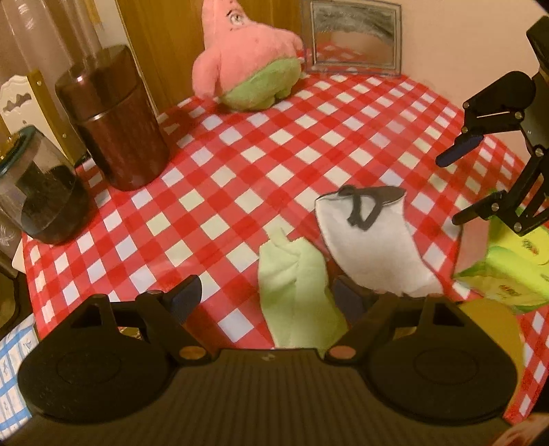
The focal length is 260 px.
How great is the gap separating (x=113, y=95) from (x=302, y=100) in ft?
1.031

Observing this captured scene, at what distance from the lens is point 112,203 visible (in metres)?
0.337

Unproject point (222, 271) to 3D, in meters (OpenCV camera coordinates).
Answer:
(-0.052, 0.060, 0.280)

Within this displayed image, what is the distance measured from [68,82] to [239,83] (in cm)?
25.0

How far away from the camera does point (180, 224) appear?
0.314 m

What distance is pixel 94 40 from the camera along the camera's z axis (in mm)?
715

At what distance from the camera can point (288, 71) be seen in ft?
1.219

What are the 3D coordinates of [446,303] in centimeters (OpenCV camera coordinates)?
(6.4, 3.1, 7.2)

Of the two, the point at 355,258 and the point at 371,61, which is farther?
the point at 371,61

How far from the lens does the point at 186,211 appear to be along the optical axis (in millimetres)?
323

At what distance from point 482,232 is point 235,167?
33.1 cm

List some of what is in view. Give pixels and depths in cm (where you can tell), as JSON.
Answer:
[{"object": "green tissue pack", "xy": [508, 270]}, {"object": "red checked tablecloth", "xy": [275, 155], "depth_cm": 36.0}, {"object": "brown canister", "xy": [113, 120], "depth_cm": 26.0}, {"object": "crumpled light green cloth", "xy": [295, 288], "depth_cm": 25.1}, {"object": "white face mask", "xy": [373, 246], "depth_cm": 26.7}, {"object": "glass jar", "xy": [37, 189]}]

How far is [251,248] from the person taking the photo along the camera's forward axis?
293mm

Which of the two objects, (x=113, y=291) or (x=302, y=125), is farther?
(x=302, y=125)

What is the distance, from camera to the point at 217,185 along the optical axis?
341 millimetres

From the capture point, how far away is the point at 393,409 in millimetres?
35

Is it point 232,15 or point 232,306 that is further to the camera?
point 232,15

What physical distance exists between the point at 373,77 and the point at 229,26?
0.326 metres
